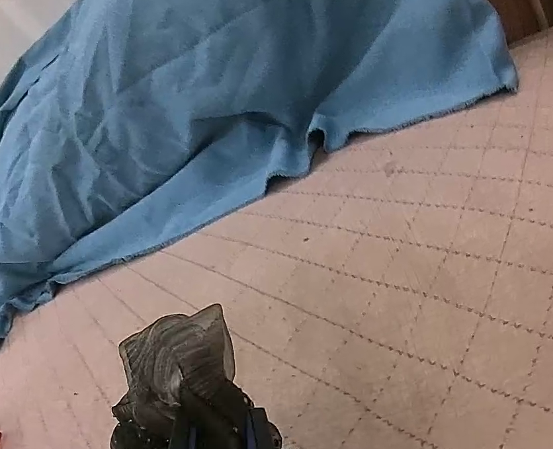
Query: The spot at <61, 57> is it farther from camera than the spot at <434, 154>? Write 1 for yes and 0 for no.
Result: 1
Query: depth from camera for the spot at <372, 309>
[millimetres] Roughly is fine. Digits only.
Result: 220
Query: From the camera, how far is the spot at <418, 90>, in millimetres? Roughly is fine. Digits only.
Result: 383
Query: Pick the farther one: the spot at <149, 319> or the spot at <357, 269>.
Result: spot at <149, 319>
Query: Between the spot at <357, 269> and the spot at <61, 57>, what's the distance, in millimetres? Roughly is fine. Digits only.
Result: 598
Query: Tell me the distance between the spot at <20, 75> and the spot at <149, 319>. [millimetres] Roughly is fine. Digits only.
Result: 677
Query: How far does the camera sit from the spot at <20, 75>, in millimetres? Roughly is fine. Digits only.
Result: 683
Query: What is the distance between the spot at <434, 154> and the spot at <372, 309>, measured point to point, in millimetres? Roughly is fine. Digits only.
Result: 154
